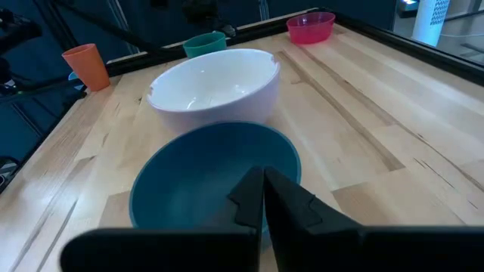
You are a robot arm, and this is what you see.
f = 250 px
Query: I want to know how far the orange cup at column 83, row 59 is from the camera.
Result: 58.6 centimetres
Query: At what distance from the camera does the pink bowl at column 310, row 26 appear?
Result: 58.6 centimetres
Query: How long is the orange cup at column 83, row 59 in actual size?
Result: 11.2 centimetres
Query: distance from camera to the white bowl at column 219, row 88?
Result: 41.0 centimetres
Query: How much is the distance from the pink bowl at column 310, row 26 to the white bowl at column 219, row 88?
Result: 32.4 centimetres
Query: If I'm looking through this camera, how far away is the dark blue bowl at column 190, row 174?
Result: 27.6 centimetres
